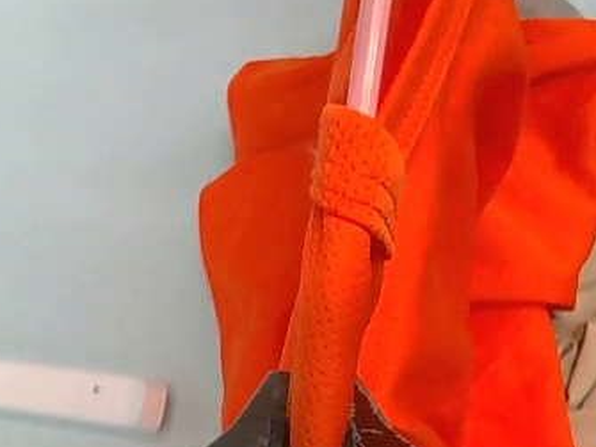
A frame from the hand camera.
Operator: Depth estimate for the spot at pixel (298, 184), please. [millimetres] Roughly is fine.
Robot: Around 359 mm.
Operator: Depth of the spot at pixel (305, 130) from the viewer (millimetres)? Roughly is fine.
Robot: Estimated at 382 mm.
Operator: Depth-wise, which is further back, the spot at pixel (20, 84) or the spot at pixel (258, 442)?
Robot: The spot at pixel (20, 84), I'd say.
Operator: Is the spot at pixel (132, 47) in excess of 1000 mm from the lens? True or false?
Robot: false
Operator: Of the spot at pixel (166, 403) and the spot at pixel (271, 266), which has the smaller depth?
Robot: The nearer one is the spot at pixel (271, 266).
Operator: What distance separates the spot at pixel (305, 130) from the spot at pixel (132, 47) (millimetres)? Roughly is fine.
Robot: The distance is about 201 mm.
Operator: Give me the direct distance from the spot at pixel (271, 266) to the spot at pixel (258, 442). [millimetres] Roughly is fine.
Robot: About 249 mm.
